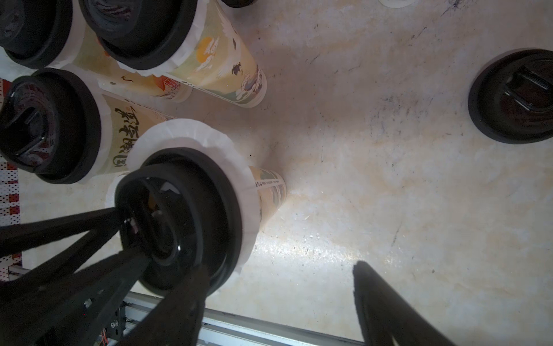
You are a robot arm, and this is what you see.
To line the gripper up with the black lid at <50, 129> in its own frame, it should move 18 centimeters to the left and 5 centimeters up.
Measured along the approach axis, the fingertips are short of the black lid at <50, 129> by 8 centimeters.
